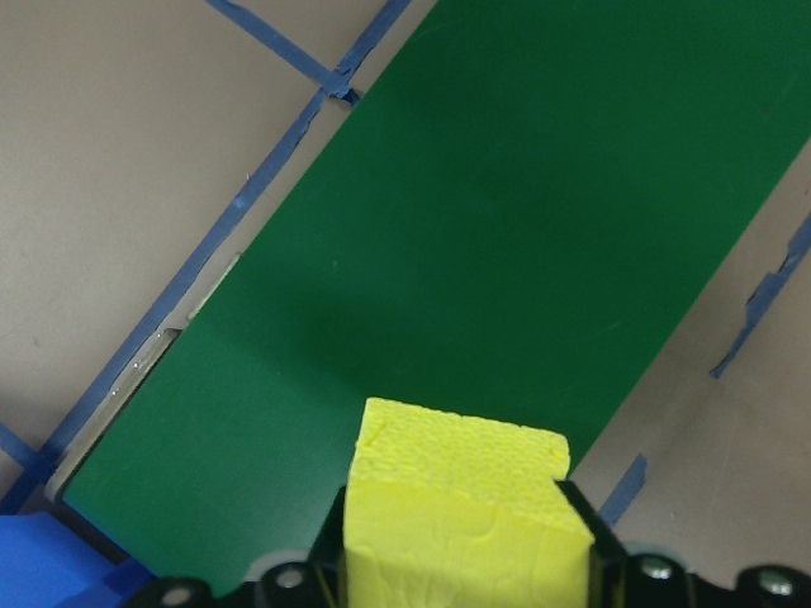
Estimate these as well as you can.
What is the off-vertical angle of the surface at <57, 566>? 4 degrees
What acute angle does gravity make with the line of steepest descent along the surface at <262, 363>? 90 degrees
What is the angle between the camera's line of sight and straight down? 5 degrees
